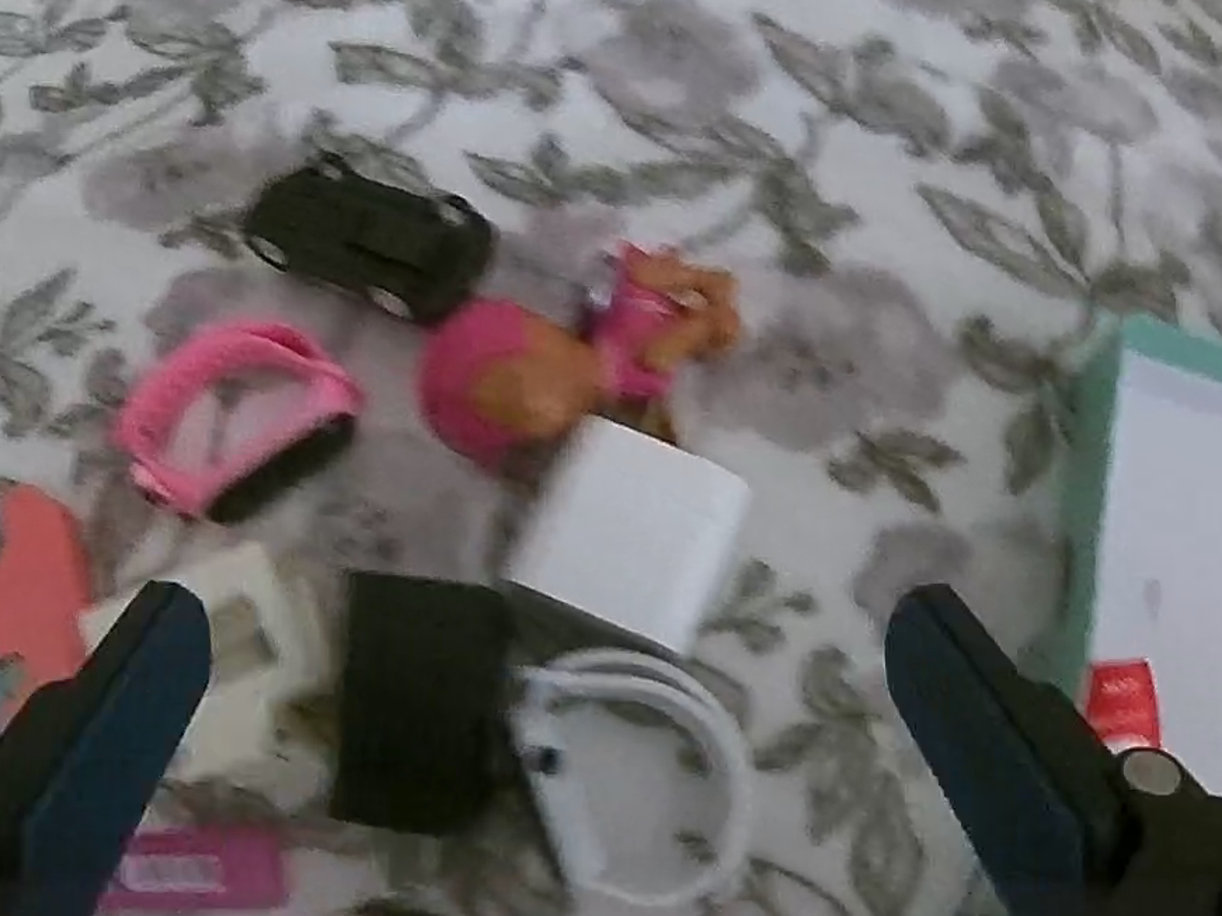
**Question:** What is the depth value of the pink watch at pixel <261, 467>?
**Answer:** Its depth is about 20.7 cm.

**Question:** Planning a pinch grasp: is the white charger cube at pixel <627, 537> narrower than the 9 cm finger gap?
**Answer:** Yes.

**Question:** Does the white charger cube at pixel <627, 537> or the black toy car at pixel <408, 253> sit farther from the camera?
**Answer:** The black toy car is further away.

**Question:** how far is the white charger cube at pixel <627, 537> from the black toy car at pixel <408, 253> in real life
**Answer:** 9.3 cm or so.

